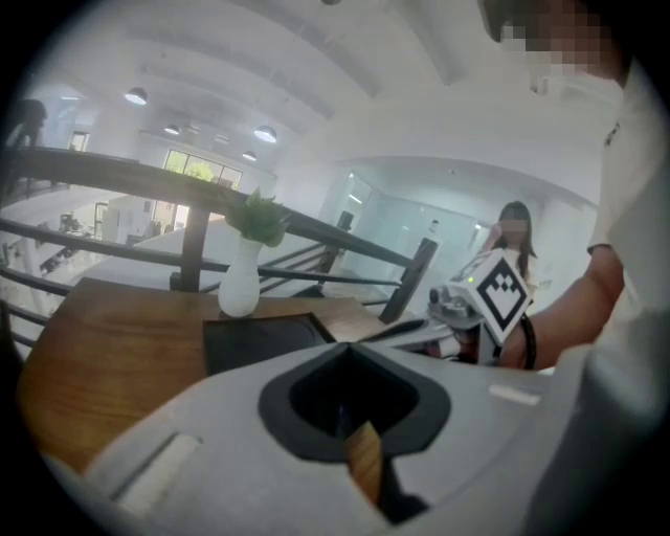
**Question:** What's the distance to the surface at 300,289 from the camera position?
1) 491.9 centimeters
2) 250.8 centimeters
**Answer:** 2

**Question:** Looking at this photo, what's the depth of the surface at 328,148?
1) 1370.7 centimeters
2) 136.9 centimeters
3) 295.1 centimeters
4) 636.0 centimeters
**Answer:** 3

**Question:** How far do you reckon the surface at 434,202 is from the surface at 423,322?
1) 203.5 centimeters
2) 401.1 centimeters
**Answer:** 2

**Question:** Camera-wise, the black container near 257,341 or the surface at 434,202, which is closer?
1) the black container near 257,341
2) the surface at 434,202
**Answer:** 1

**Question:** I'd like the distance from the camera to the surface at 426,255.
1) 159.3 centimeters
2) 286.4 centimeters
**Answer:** 1

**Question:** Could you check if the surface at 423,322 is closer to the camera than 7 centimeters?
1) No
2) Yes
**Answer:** 1

